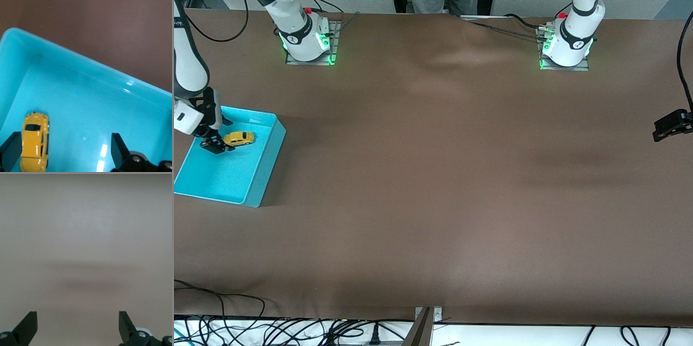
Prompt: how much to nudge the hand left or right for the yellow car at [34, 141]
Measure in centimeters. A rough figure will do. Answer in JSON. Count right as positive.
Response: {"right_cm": -6}

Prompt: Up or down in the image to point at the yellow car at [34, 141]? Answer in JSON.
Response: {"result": "down"}

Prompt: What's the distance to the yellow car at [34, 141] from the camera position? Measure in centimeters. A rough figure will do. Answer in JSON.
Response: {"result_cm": 26}

